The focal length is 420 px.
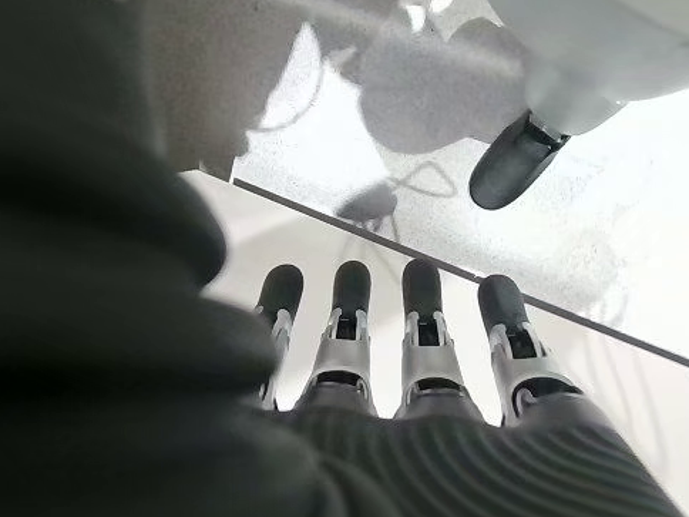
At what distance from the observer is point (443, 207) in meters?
0.53

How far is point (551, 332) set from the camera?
44.5 centimetres

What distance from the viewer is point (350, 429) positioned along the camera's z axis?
0.239 ft

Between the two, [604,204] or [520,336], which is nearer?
[520,336]

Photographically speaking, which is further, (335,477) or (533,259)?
(533,259)

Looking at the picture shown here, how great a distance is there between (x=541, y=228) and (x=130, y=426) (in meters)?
0.53

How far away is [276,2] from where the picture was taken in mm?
537

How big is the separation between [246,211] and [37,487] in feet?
1.51

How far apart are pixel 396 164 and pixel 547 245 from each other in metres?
0.21

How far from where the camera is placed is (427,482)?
0.06 metres

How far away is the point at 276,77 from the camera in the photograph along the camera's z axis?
56.0 centimetres

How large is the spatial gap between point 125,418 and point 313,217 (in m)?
0.50

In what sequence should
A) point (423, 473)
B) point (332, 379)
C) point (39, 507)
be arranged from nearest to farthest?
point (39, 507) < point (423, 473) < point (332, 379)

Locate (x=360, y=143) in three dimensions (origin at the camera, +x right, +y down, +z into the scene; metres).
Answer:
(0.021, -0.146, 0.546)

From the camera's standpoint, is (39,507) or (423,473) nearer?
(39,507)

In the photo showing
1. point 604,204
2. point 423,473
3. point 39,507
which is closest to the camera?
point 39,507

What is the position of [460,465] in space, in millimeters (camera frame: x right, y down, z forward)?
(18, 33, 65)

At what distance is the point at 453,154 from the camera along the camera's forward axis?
0.52 meters

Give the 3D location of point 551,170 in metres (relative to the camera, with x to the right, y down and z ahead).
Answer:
(0.239, -0.102, 0.491)

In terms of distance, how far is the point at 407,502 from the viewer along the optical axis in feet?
0.19

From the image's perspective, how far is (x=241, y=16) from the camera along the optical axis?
55.4 centimetres

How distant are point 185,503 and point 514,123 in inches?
20.50
